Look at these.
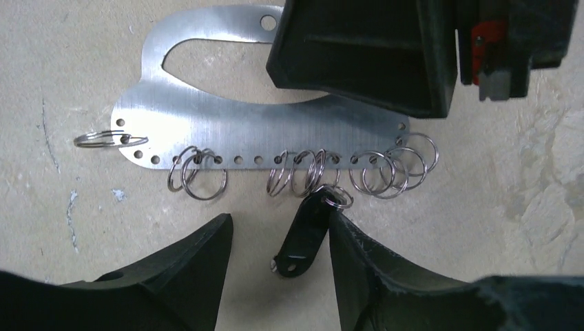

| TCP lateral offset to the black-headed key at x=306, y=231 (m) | right 0.013 |
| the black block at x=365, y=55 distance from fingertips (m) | 0.085 |
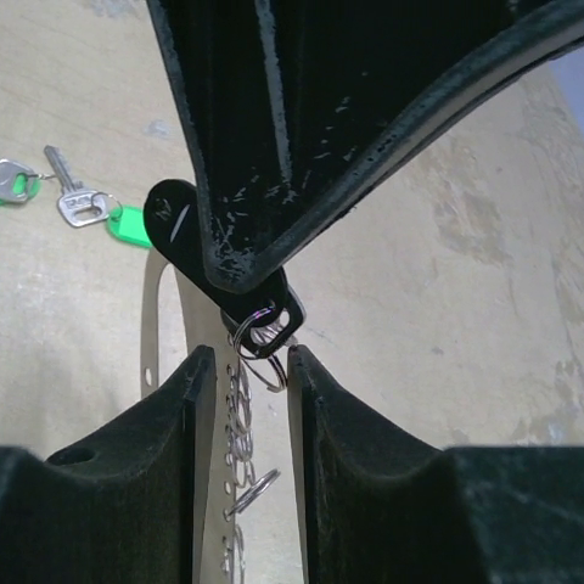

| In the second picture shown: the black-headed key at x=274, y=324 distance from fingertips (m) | 0.018 |
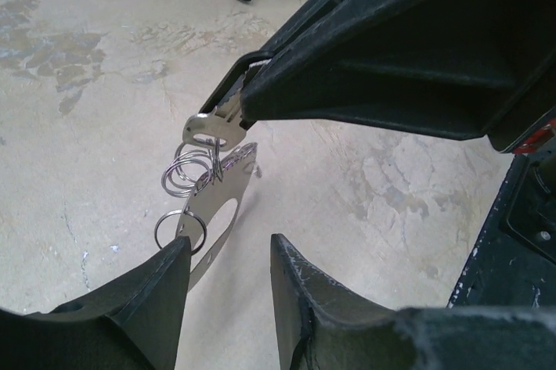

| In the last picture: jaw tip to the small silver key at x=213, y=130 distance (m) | 0.050 |
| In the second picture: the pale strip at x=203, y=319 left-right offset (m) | left 0.014 |
